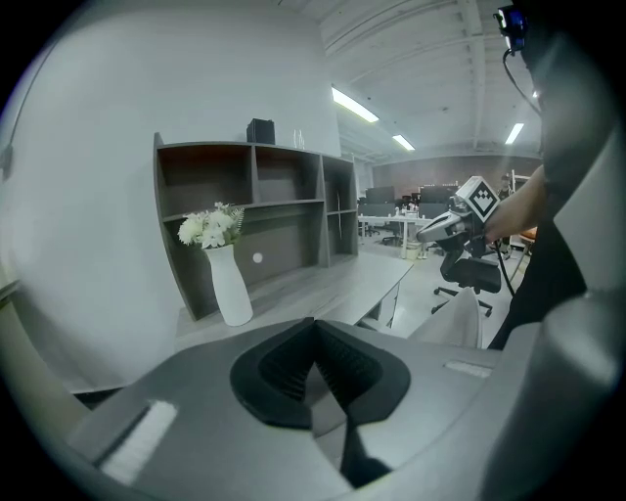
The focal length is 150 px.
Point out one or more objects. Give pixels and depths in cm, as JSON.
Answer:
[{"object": "desk", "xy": [333, 285], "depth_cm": 59.5}]

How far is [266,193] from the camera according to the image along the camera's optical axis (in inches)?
24.54

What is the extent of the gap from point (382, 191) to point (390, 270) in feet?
8.61

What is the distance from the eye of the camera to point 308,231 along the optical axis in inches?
31.84

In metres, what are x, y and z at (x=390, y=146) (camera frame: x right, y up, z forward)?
(2.404, 3.182, 3.697)

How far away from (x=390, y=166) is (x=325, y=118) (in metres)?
5.23

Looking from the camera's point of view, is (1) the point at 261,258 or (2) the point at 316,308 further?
(1) the point at 261,258

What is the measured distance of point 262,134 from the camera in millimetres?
463

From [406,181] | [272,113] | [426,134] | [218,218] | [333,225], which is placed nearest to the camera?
[218,218]

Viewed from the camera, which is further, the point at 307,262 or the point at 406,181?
the point at 406,181

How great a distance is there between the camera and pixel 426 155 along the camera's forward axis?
3.56 meters

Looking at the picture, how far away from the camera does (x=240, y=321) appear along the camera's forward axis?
0.39 meters

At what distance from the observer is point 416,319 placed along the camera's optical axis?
1.15 m

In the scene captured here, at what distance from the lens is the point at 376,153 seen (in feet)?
13.47

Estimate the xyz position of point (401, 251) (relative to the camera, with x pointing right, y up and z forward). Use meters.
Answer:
(1.927, -0.059, 2.926)

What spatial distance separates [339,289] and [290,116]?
0.90m

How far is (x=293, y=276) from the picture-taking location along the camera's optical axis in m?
0.70

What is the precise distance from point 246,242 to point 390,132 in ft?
14.62
